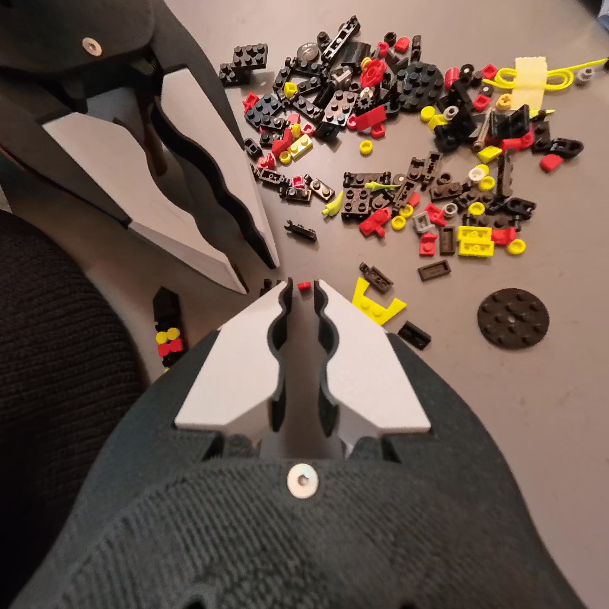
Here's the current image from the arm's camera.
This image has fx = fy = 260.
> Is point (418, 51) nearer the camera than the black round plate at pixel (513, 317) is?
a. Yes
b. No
b
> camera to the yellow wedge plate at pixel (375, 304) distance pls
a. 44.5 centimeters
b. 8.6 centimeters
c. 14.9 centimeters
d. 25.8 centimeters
c
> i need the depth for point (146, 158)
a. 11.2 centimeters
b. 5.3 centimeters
a
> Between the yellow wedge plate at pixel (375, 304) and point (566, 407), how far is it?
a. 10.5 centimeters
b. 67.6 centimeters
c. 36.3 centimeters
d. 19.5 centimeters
a
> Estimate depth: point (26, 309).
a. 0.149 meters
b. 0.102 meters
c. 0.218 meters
a
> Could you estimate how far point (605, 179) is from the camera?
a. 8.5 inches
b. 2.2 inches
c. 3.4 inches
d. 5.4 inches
d
